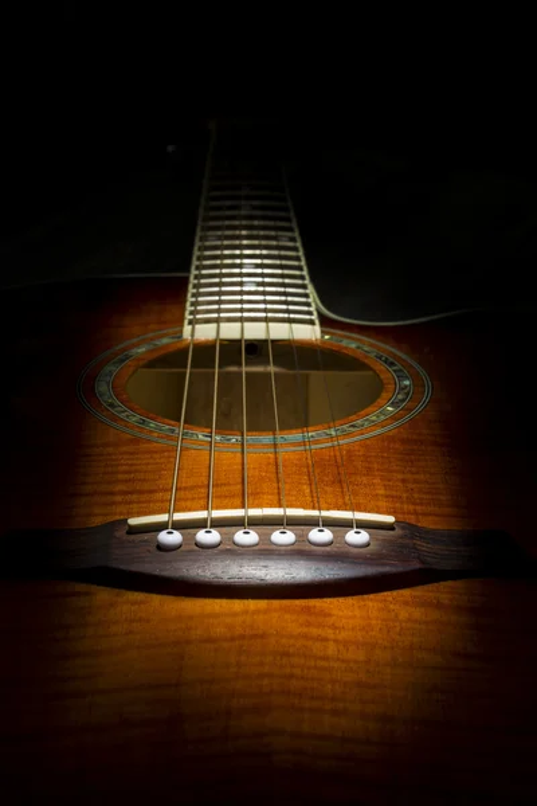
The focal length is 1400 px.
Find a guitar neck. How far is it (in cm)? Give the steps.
Location: (249, 250)
Edge pixels: (235, 135), (257, 336)
Size in pixels = √((257 - 235)² + (336 - 135)²) = 202 px
Actual size ≈ 8.6 cm
Distance = focal length · actual size / size in pixels = 1400 · 8.6 / 202 = 59.6 cm
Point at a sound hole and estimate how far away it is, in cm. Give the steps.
Location: (258, 387)
Edge pixels: (126, 384), (381, 387)
Size in pixels = √((381 - 126)² + (387 - 384)²) = 255 px
Actual size ≈ 10.3 cm
Distance = focal length · actual size / size in pixels = 1400 · 10.3 / 255 = 56.5 cm
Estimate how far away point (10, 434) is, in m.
0.459
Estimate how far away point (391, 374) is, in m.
0.511
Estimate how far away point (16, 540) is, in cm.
39.2
